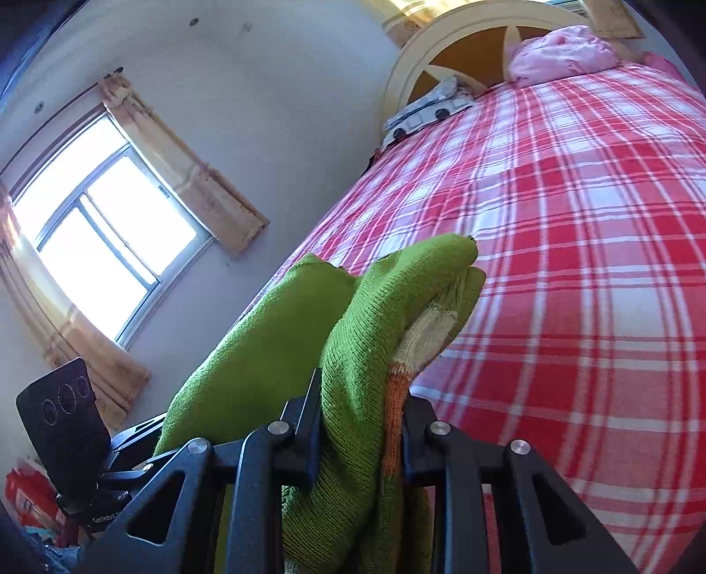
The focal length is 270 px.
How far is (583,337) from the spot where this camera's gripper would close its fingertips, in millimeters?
152

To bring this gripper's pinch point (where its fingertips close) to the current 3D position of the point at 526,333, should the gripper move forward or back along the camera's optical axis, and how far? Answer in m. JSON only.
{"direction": "forward", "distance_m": 0.040}

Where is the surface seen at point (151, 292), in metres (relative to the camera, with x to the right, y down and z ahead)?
(-1.161, -0.067, 1.223)

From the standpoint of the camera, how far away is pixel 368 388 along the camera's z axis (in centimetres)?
9.1

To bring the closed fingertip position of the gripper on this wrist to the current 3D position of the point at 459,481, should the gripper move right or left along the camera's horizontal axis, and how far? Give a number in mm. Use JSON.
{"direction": "right", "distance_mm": 25}

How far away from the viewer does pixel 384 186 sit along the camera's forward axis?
0.765 m

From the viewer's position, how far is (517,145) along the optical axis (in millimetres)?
377

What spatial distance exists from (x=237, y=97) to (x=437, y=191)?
6.602 ft

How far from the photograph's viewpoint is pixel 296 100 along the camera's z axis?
5.479ft

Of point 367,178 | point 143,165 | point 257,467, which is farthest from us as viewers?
point 143,165

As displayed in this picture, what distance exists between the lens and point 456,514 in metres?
0.044

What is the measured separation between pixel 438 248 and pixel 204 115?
82.00 inches

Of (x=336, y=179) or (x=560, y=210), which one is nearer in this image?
(x=560, y=210)

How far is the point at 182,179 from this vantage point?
1208mm

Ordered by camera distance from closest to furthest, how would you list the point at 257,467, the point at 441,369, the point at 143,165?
the point at 257,467
the point at 441,369
the point at 143,165

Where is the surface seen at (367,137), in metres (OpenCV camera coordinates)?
(0.092, -1.226, 1.715)

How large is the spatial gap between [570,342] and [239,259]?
1.644 m

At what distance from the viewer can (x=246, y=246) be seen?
153.7cm

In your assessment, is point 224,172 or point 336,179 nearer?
point 224,172

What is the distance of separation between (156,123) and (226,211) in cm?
84.1

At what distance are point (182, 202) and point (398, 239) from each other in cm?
141.5

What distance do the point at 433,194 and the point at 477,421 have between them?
1.331 feet

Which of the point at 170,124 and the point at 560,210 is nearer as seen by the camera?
the point at 560,210

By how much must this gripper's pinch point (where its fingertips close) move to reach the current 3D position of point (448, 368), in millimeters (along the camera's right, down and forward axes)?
(72, 14, 70)

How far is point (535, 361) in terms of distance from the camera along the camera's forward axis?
0.149m

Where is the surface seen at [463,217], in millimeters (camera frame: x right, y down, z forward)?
(149, -120, 336)

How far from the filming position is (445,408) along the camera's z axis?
0.176 meters
